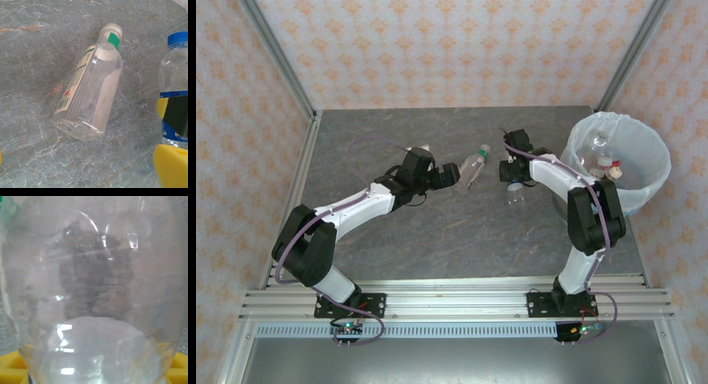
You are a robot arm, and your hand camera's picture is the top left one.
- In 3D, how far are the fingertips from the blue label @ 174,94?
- approximately 197 millimetres
